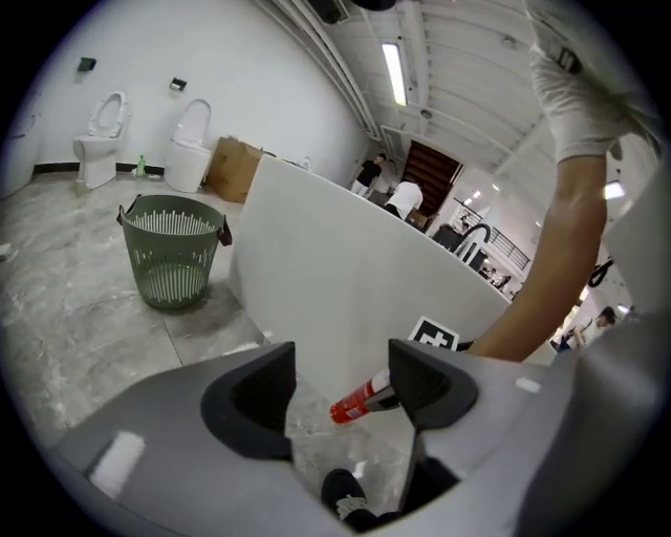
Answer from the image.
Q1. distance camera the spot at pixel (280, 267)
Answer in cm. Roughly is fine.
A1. Roughly 44 centimeters from the viewpoint.

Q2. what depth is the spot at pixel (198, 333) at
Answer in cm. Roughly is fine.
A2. 40 centimeters, roughly.

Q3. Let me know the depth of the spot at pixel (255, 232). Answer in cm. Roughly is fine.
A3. Depth: 48 centimeters.

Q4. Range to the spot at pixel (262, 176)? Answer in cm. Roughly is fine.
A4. 44 centimeters or so.

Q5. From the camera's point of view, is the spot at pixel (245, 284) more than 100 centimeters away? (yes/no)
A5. No

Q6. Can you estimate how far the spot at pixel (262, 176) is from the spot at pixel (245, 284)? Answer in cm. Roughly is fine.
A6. Roughly 39 centimeters.

